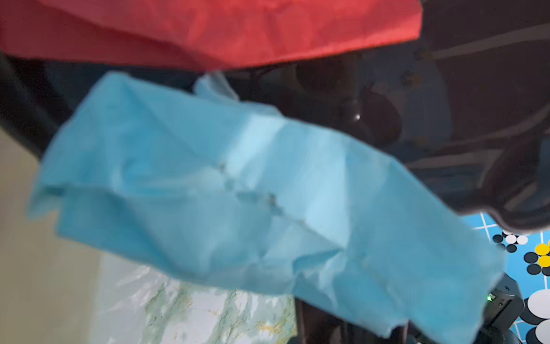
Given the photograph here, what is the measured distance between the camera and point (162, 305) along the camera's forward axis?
0.422 meters

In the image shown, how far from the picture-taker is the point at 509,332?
1.128 feet

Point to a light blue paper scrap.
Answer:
(260, 203)

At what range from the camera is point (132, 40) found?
6.8 centimetres

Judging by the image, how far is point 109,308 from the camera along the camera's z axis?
381 millimetres

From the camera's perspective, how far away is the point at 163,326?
416 millimetres

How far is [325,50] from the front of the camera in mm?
60

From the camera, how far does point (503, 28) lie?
59 mm

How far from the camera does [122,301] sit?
0.392m
